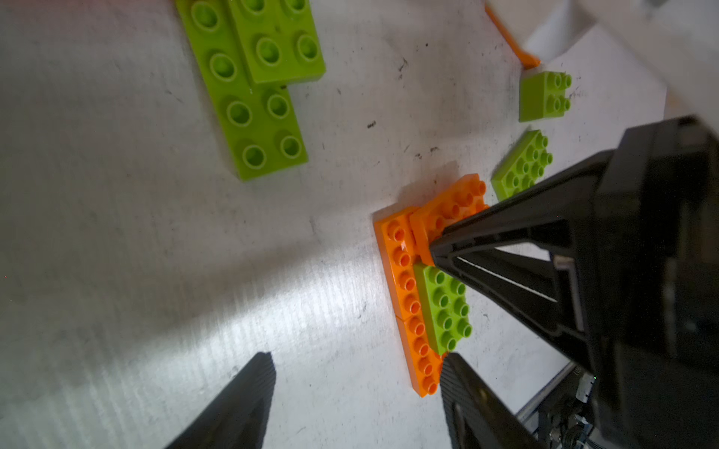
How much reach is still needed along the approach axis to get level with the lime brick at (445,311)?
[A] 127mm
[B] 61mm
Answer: [B]
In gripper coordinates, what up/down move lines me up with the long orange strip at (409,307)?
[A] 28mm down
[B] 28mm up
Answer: [A]
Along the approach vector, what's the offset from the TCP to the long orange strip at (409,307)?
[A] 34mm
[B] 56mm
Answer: [B]
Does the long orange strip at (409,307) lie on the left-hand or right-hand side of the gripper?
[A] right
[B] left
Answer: [A]
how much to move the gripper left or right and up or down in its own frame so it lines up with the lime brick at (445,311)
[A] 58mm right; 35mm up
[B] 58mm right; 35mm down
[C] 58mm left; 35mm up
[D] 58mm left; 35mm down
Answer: [B]
